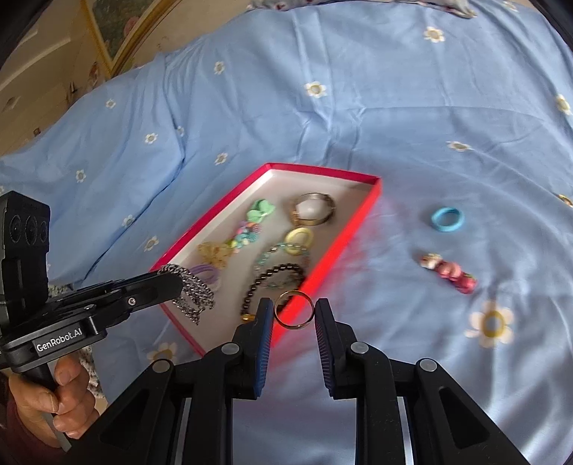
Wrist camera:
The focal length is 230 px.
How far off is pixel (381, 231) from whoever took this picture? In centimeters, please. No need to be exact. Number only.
25
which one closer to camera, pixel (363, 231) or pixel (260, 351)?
pixel (260, 351)
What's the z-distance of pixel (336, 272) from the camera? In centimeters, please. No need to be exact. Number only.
22
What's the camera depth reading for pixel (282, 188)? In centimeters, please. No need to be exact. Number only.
37
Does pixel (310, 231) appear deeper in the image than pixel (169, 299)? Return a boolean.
true
